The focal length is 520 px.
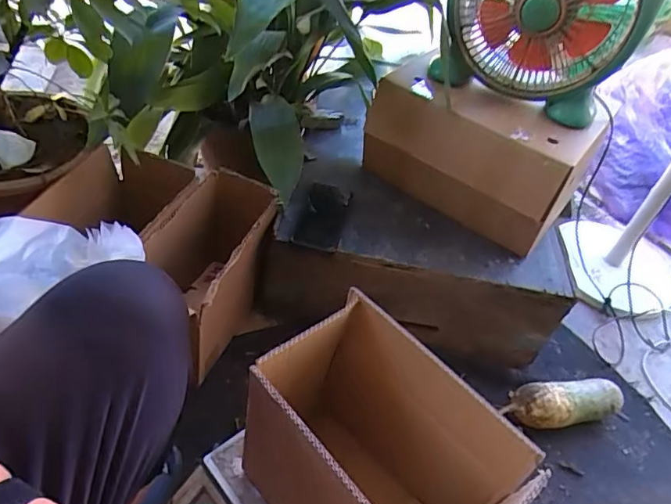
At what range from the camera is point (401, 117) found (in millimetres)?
942

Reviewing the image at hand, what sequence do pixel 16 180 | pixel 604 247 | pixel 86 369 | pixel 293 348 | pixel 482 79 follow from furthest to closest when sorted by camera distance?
pixel 604 247, pixel 482 79, pixel 16 180, pixel 293 348, pixel 86 369

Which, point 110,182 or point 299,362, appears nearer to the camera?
point 299,362

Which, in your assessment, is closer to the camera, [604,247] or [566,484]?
[566,484]

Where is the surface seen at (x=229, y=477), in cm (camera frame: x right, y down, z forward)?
(-13.8, 29.4, 67.4)

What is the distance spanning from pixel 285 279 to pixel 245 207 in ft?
0.575

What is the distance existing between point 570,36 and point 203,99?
2.157 feet

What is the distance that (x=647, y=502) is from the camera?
83.6 centimetres

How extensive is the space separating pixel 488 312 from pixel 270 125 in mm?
547

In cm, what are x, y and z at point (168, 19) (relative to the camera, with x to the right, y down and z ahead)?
(-33.3, -46.4, 102.3)

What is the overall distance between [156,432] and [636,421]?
2.890ft

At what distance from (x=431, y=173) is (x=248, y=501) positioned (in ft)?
2.045

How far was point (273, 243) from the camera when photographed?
35.00 inches

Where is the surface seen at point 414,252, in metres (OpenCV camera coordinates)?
(0.138, 0.001, 0.903)

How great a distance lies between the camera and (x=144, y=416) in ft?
1.314

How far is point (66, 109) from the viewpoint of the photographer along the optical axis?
1.005 meters

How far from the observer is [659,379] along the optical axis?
1.032 metres

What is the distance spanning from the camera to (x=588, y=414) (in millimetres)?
888

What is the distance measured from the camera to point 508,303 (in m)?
0.895

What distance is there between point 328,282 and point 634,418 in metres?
0.606

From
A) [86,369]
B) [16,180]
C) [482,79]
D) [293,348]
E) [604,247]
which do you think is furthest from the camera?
[604,247]

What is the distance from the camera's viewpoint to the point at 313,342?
554 millimetres

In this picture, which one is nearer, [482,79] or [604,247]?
[482,79]
